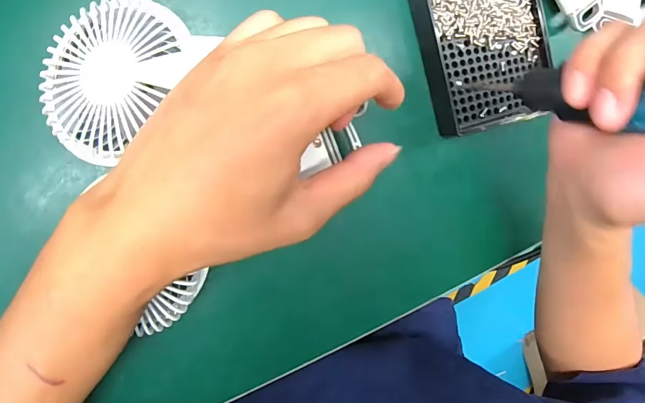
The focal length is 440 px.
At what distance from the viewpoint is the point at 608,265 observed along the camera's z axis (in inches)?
7.62

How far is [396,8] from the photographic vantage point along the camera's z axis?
0.254 meters

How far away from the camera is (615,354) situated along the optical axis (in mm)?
255

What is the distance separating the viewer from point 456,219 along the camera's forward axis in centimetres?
28.9

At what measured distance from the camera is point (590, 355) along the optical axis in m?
0.260

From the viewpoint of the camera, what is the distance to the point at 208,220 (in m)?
0.159

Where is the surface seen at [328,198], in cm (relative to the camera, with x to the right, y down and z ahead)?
(0.3, -0.1, 18.7)

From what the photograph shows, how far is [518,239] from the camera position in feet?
1.003

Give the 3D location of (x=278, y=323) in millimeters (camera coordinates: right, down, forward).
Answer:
(-30, 77, 273)

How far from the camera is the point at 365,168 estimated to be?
0.638 ft

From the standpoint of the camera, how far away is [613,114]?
13.1 centimetres

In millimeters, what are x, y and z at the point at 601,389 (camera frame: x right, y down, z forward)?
(201, 140, 252)
